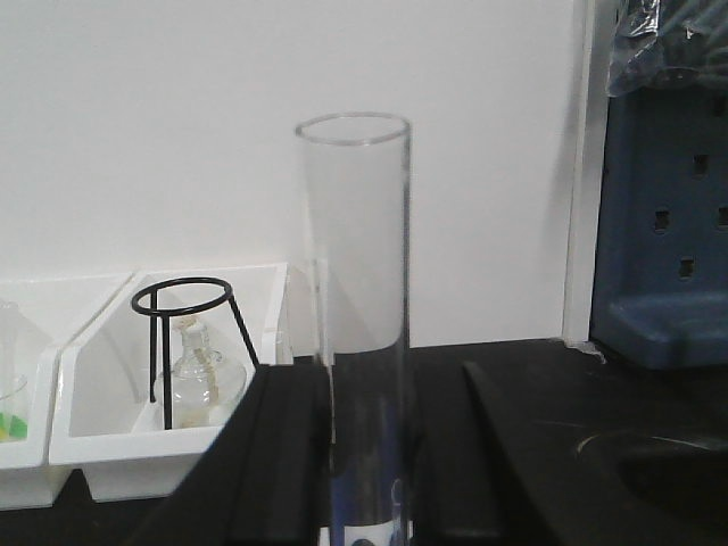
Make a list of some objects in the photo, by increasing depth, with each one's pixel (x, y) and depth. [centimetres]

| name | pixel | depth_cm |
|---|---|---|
| white plastic tray | [106, 424] | 45.0 |
| clear plastic bag | [658, 43] | 47.0 |
| clear glass flask | [207, 385] | 48.4 |
| white plastic tray | [52, 312] | 58.5 |
| blue plastic crate | [660, 298] | 61.2 |

